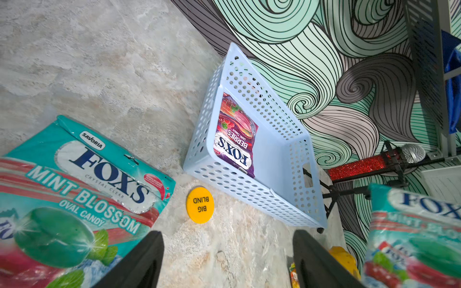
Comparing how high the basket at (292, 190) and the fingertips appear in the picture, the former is higher.
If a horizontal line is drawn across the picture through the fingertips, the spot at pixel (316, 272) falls below it.
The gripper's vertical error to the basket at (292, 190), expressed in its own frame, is 207 mm down.
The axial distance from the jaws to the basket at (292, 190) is 275 mm.
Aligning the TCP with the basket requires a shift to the right.
